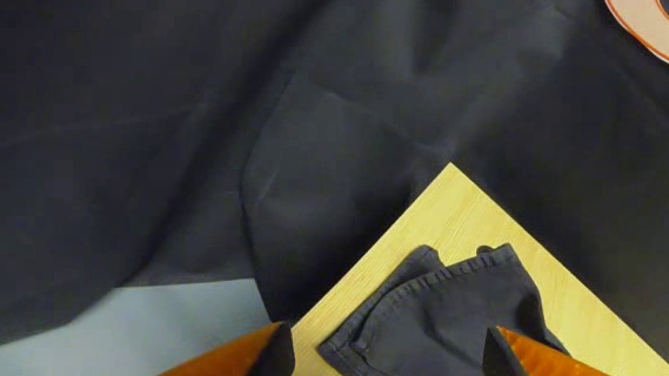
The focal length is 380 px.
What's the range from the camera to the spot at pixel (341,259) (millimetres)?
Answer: 950 millimetres
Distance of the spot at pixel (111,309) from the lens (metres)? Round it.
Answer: 0.83 metres
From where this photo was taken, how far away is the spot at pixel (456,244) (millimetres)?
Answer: 504 millimetres
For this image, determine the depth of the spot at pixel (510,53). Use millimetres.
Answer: 587 millimetres
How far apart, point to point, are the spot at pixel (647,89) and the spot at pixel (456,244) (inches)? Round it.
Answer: 17 inches
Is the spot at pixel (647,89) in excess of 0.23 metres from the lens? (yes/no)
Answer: yes
